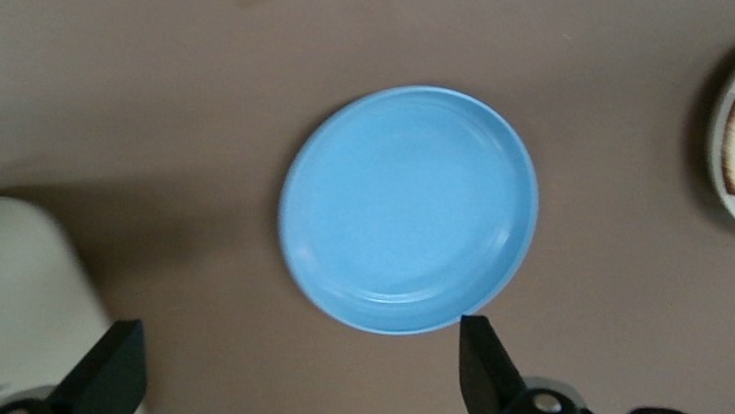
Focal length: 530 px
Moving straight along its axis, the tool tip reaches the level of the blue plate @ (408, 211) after 0.26 m.
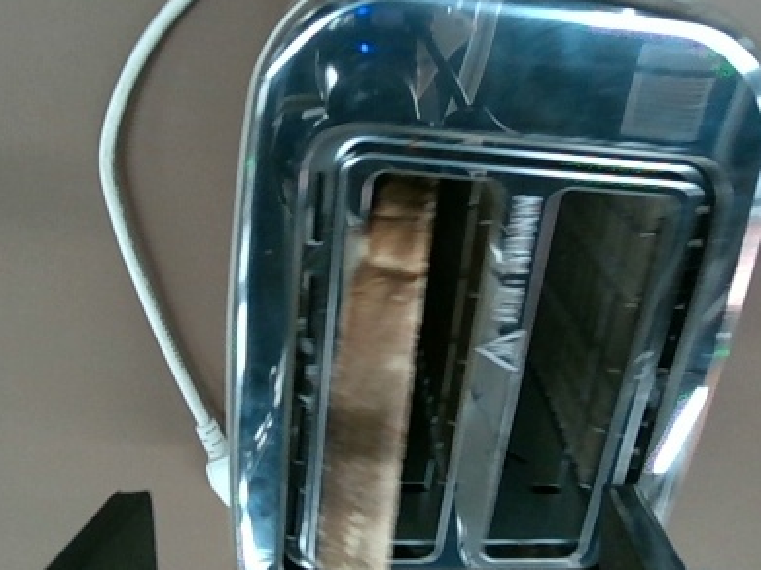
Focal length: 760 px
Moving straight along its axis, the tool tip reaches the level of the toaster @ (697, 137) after 0.05 m.
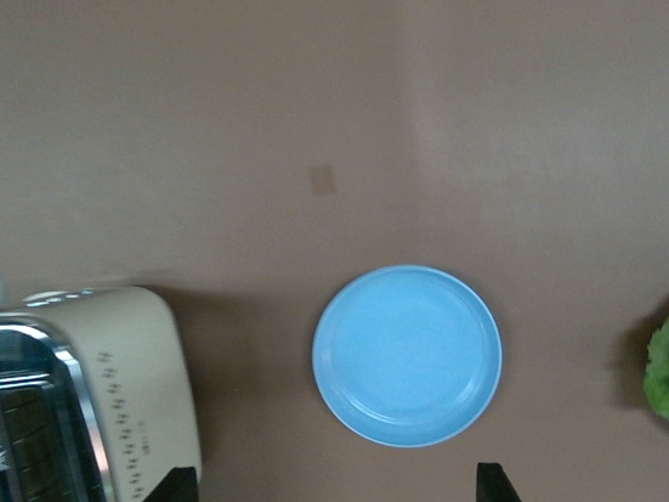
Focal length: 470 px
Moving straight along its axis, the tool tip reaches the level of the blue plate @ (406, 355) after 0.35 m.
